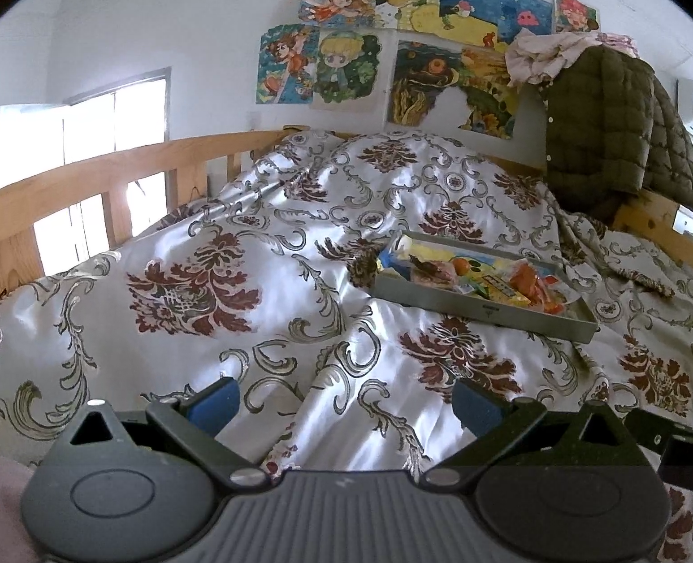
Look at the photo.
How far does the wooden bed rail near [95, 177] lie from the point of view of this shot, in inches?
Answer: ~14 inches
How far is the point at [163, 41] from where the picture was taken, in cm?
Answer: ~112 centimetres
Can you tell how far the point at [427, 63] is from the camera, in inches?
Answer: ~43 inches
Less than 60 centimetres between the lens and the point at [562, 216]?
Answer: Nope
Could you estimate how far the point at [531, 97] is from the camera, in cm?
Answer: ~108 centimetres
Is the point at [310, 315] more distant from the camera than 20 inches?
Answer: Nope
